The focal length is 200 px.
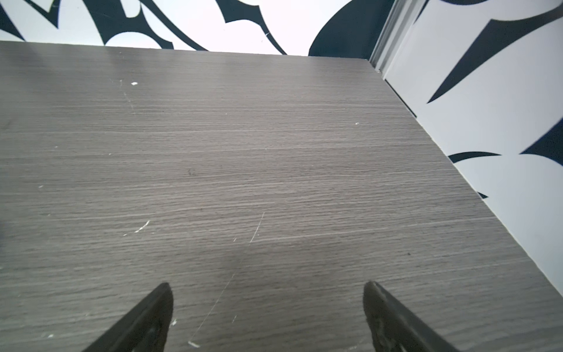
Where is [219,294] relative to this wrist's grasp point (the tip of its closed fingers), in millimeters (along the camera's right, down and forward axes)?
(-36, 27, 43)

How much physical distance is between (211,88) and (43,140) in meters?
0.19

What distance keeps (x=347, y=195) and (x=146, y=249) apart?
17.9cm

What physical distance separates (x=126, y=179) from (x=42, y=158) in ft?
0.30

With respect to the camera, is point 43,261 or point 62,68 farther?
point 62,68

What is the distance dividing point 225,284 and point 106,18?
0.45 meters

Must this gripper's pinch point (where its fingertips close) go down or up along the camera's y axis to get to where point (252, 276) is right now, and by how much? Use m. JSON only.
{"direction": "down", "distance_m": 0.019}

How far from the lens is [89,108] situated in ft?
0.80

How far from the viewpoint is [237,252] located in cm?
15.5

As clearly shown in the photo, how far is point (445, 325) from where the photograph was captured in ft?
0.45

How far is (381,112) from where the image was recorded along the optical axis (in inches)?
11.42

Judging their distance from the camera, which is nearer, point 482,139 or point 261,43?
point 482,139

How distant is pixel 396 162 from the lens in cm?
22.9

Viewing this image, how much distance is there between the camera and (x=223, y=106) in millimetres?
264

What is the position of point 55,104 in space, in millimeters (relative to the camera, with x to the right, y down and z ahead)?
(-268, -83, 243)

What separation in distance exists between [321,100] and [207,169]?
0.20 metres

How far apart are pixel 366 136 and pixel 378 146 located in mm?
20

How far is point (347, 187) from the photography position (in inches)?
7.90

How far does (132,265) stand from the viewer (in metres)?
0.14

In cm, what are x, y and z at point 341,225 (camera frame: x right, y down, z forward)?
(6.1, 4.1, 17.5)

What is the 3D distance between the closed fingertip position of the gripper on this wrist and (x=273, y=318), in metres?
0.05

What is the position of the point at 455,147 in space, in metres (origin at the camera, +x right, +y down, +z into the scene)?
(0.277, -0.040, 0.296)

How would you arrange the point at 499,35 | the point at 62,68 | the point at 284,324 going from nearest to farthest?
the point at 284,324 → the point at 499,35 → the point at 62,68

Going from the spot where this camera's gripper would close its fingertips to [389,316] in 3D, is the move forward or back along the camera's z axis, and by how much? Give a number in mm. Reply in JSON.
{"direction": "back", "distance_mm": 21}

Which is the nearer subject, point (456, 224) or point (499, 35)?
point (456, 224)

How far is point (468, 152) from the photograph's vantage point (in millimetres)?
281

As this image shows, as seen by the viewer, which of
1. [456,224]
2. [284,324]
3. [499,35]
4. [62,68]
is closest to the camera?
[284,324]
